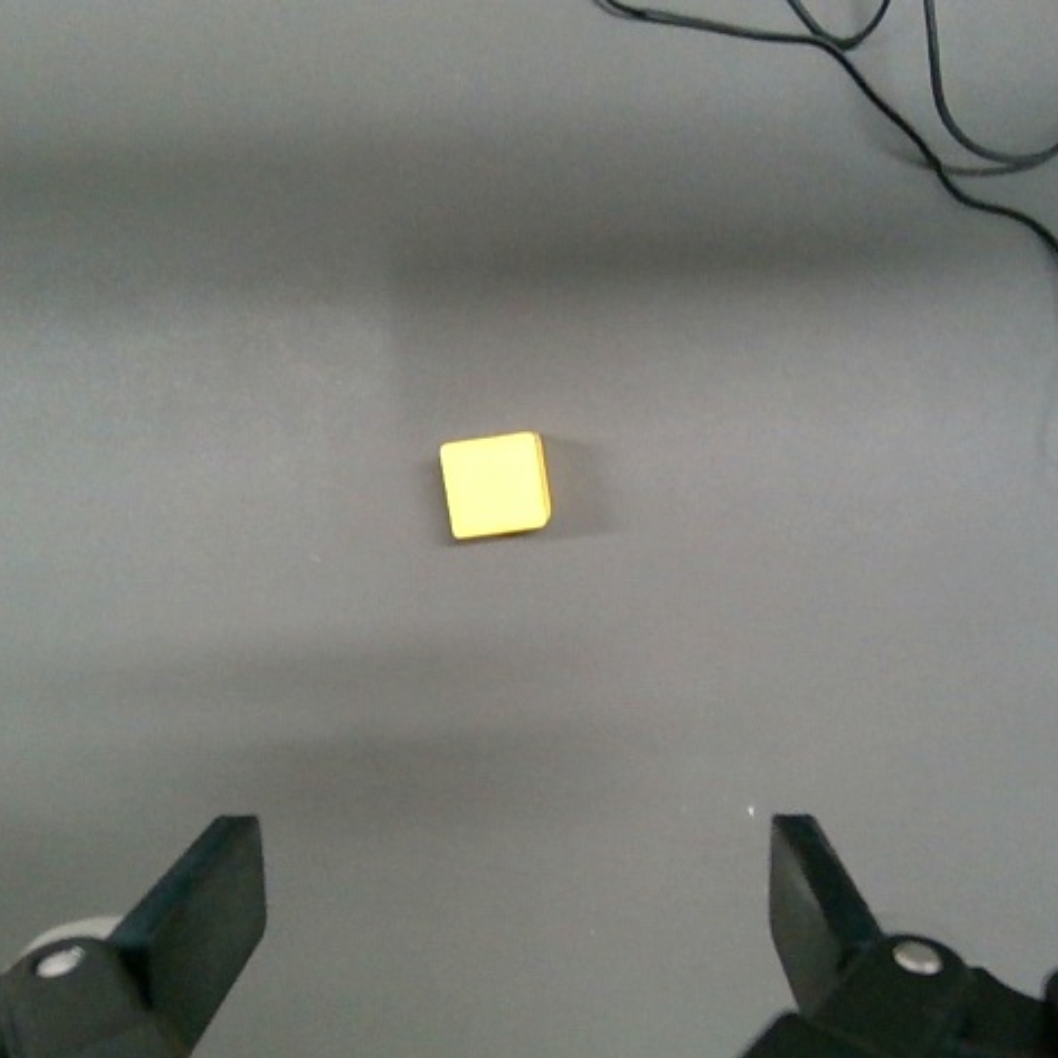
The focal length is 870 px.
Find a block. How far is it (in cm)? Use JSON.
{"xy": [497, 482], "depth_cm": 45.2}
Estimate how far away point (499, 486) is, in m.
0.45
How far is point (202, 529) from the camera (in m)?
0.51
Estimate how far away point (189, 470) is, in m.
0.51
